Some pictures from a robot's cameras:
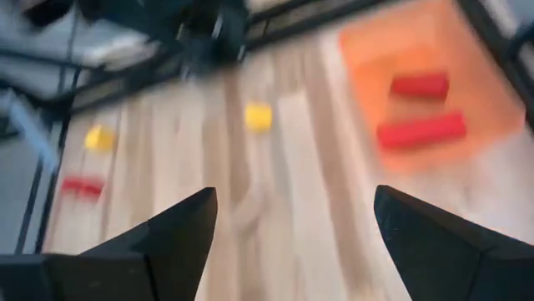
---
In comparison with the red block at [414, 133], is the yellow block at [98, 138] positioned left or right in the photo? left
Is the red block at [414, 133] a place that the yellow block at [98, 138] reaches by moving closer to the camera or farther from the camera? closer
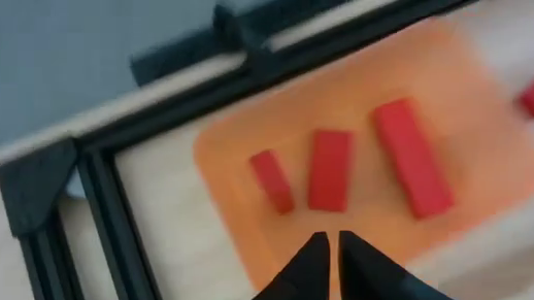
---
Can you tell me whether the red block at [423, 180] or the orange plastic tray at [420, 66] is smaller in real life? the red block
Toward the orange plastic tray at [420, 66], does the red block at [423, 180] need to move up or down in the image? up
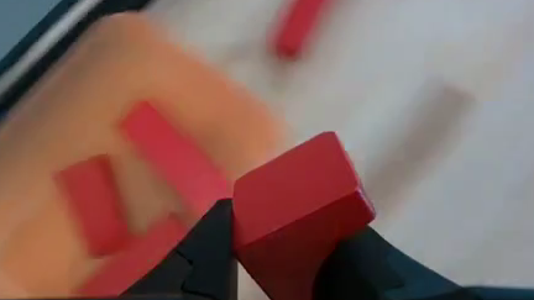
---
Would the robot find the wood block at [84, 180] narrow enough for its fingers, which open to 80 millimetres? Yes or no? yes
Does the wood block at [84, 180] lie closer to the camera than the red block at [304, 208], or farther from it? farther
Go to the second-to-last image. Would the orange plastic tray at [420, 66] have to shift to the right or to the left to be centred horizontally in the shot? left
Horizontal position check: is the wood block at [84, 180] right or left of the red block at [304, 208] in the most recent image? left
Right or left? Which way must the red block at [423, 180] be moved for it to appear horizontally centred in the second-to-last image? left
